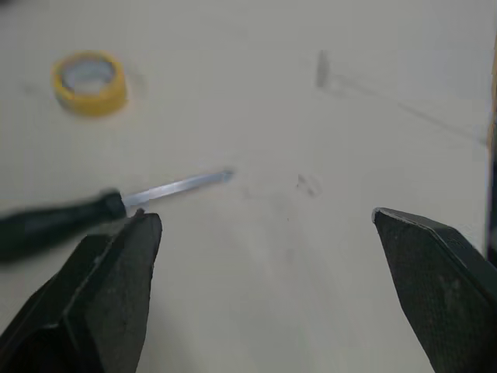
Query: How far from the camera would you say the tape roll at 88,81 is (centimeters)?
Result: About 22.8 cm
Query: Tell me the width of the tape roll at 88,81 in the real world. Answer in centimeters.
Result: About 4.7 cm
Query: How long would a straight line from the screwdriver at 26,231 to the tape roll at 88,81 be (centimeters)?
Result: About 12.3 cm
